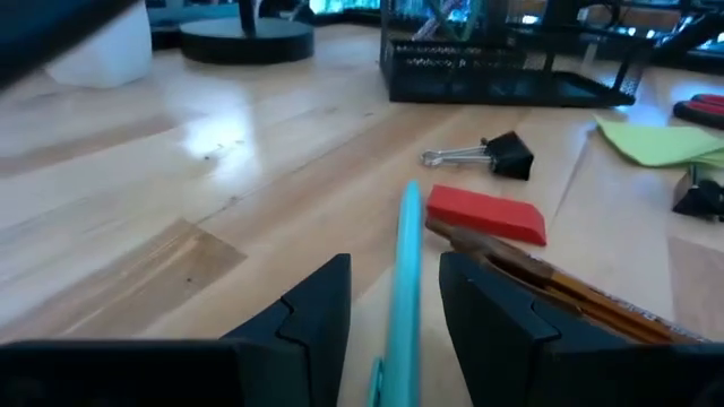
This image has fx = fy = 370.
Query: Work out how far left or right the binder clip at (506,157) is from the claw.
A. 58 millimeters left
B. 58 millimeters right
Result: B
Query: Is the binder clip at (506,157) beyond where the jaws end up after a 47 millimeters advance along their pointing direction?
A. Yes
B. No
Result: A
